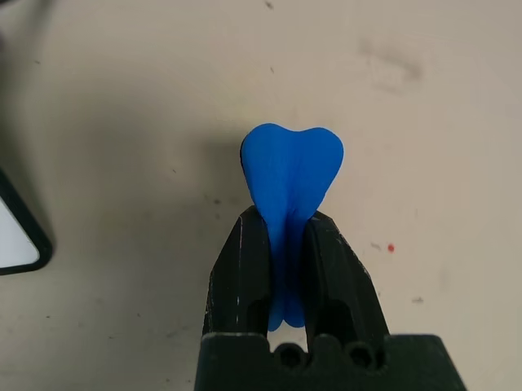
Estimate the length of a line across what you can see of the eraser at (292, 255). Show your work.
Actual size ≈ 6.8 cm
Opposite edges: (292, 130), (292, 325)
Size in pixels = 325 - 130 = 195 px
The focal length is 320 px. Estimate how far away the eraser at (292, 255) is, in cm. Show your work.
Distance from the camera = focal length × actual size / size in pixels = 320 × 6.8 / 195 = 11.2 cm
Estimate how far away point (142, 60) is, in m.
0.156
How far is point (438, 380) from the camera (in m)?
0.060
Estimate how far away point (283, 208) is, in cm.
10.6
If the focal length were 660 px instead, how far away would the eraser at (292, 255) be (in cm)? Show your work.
Distance from the camera = focal length × actual size / size in pixels = 660 × 6.8 / 195 = 23.0 cm
